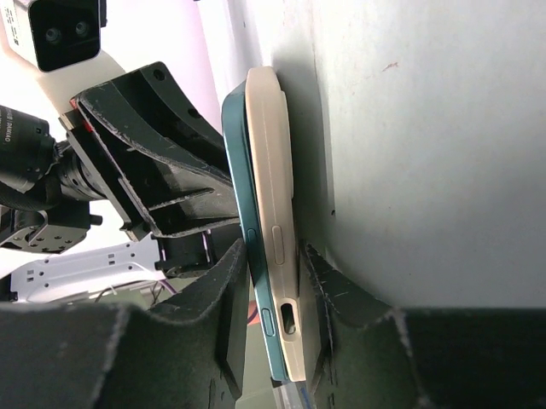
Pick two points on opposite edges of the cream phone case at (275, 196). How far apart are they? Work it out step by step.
True span ~ 13.6 cm
Endpoints: (261, 68), (296, 380)
Apparent span = sqrt((296 - 261)**2 + (380 - 68)**2) = 314 px
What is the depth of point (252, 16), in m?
0.180
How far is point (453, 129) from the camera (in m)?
0.053
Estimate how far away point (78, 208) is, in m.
0.291
